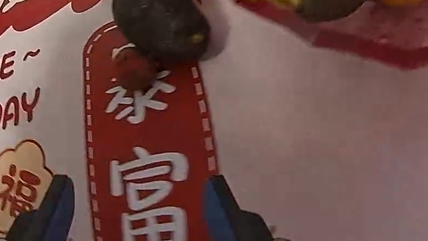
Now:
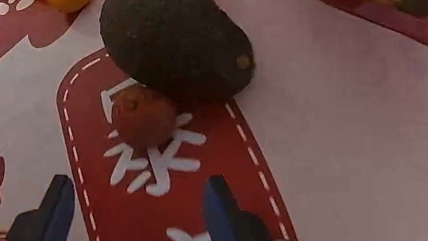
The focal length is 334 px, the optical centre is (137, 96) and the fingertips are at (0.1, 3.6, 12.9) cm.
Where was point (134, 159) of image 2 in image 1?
[124, 97]
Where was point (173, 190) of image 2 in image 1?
[145, 121]
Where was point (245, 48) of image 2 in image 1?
[203, 28]
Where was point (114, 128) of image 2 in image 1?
[115, 75]
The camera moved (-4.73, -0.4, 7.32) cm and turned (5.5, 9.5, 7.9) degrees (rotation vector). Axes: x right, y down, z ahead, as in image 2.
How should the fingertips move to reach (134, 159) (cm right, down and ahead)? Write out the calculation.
Same point in image 1: (124, 97)
Lens distortion: small
Corrected for the turn = (124, 97) rotated by (-5.5, -9.5, -7.9) degrees = (70, 135)
Disparity in x = 70 - 134 = -64 px
Pixels from centre = 70 - 137 = -67 px
Depth = (focal length × move right - pixels from centre × move ahead) / disparity = (334 × (-4.73) - (-67) × 7.32) / (-64) = (-1579.82 - (-490.44)) / (-64) = -1089.38 / (-64) = 17.0 cm
Right of the camera = (x - centre x) × depth / focal length = (134 - 137) × 17.0 / 334 = -0.2 cm
Down from the camera = (y - centre y) × depth / focal length = (159 - 96) × 17.0 / 334 = 3.2 cm
From the fingertips = (right, down, depth) - fingertips = (-0.2, 3.2, 17.0) - (0.1, 3.6, 12.9) = (-0.3, -0.4, 4.1) cm
Between the fingers? no
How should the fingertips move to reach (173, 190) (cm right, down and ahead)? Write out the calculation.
Same point in image 1: (145, 121)
Lens distortion: small
Corrected for the turn = (145, 121) rotated by (-5.5, -9.5, -7.9) degrees = (95, 156)
Disparity in x = 95 - 173 = -78 px
Pixels from centre = 95 - 137 = -42 px
Depth = (focal length × move right - pixels from centre × move ahead) / disparity = (334 × (-4.73) - (-42) × 7.32) / (-78) = (-1579.82 - (-307.44)) / (-78) = -1272.38 / (-78) = 16.3 cm
Right of the camera = (x - centre x) × depth / focal length = (173 - 137) × 16.3 / 334 = 1.8 cm
Down from the camera = (y - centre y) × depth / focal length = (190 - 96) × 16.3 / 334 = 4.6 cm
From the fingertips = (right, down, depth) - fingertips = (1.8, 4.6, 16.3) - (0.1, 3.6, 12.9) = (1.7, 1.0, 3.4) cm
Between the fingers? no
